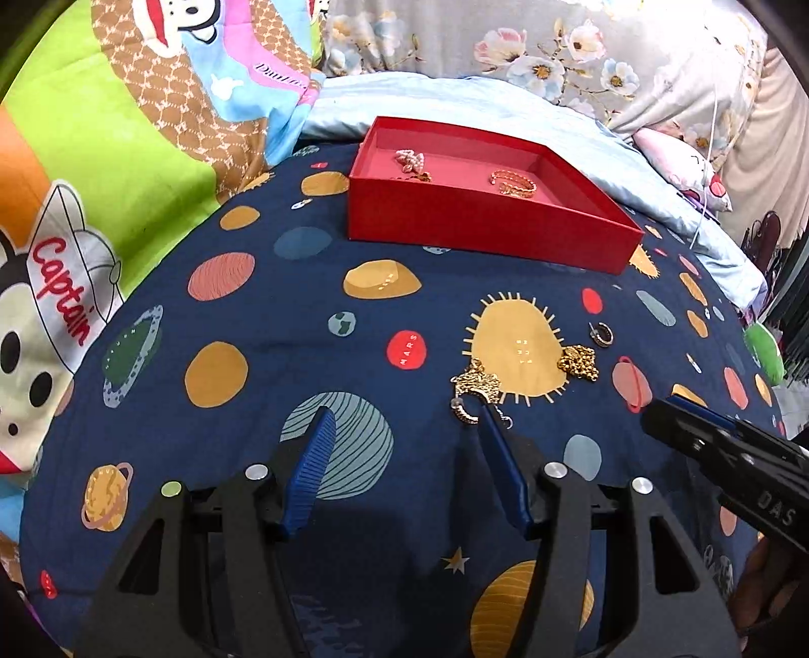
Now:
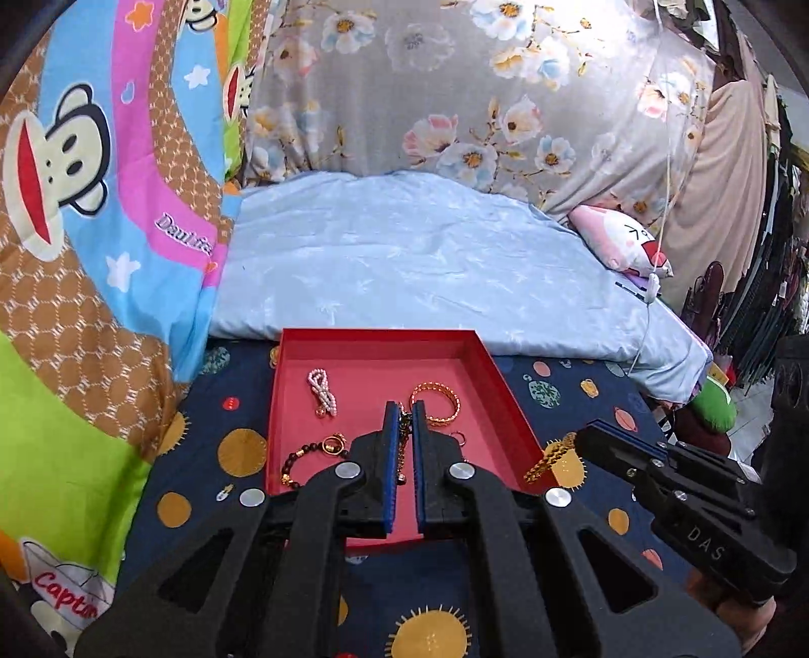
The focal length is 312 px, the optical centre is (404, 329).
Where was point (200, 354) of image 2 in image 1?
[291, 145]
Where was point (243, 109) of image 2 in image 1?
[323, 13]
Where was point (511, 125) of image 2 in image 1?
[576, 45]
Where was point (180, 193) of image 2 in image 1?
[275, 53]
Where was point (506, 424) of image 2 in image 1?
[581, 201]
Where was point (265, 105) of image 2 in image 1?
[342, 14]
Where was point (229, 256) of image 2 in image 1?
[319, 99]
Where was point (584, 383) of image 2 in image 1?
[649, 227]
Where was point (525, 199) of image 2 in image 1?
[591, 115]
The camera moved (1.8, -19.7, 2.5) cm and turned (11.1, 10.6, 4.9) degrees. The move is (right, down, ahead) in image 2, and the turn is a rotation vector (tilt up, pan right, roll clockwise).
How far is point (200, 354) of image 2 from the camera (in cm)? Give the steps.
Match in image 1: (291, 145)
Lens distortion: too large to triangulate
Depth ~ 32.6 cm
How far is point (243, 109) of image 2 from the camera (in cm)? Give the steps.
Match in image 1: (323, 13)
Lens distortion: too large to triangulate
Depth ~ 62.7 cm
